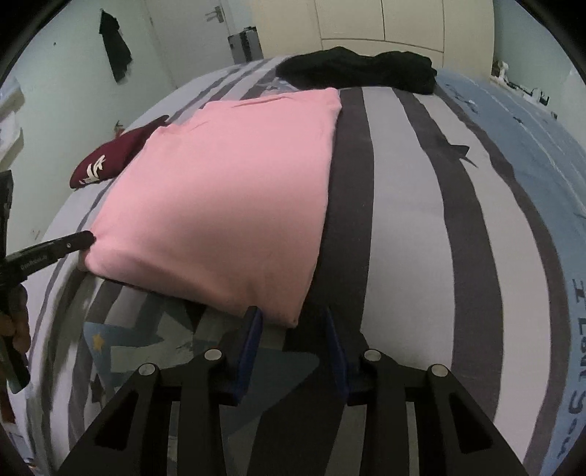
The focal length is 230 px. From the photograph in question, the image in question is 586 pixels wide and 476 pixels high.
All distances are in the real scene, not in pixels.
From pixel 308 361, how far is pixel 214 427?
0.071m

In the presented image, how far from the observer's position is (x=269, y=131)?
0.735 ft

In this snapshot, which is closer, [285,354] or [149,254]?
[285,354]

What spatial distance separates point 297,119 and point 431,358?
26.9cm

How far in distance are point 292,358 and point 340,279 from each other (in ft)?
0.178

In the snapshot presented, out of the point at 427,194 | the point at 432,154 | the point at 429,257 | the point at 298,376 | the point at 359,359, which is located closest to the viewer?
the point at 359,359

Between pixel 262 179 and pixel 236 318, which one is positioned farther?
pixel 262 179

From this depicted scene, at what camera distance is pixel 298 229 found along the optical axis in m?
0.145

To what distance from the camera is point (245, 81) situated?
0.454m

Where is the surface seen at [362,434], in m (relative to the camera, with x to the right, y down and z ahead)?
(0.035, 0.092, 0.085)

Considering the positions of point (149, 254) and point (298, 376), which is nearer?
point (298, 376)

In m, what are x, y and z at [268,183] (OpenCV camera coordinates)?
(-0.019, -0.053, 0.164)

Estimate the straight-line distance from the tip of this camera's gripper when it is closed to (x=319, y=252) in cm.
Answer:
4.5

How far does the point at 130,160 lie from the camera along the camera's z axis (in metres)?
0.303

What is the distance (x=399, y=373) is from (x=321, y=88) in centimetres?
45.7

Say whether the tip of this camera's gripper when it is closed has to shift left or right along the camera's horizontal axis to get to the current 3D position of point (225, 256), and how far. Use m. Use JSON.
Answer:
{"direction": "left", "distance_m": 0.044}

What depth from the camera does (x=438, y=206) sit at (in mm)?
152

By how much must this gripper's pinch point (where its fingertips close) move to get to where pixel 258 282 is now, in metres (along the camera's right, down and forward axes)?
(-0.021, -0.020, 0.002)

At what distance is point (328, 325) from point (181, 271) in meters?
0.100

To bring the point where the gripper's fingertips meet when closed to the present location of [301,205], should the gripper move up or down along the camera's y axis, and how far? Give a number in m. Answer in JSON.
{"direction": "up", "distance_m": 0.070}

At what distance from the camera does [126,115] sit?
1.313m

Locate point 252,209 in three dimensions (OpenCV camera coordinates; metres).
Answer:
(-0.028, -0.030, 0.152)

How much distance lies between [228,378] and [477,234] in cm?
18.5

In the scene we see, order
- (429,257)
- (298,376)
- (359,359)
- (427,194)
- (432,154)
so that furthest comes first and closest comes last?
1. (432,154)
2. (427,194)
3. (429,257)
4. (298,376)
5. (359,359)

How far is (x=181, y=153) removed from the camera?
0.753 ft

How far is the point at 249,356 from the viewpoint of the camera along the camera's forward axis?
88 mm

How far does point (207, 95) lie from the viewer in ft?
1.489
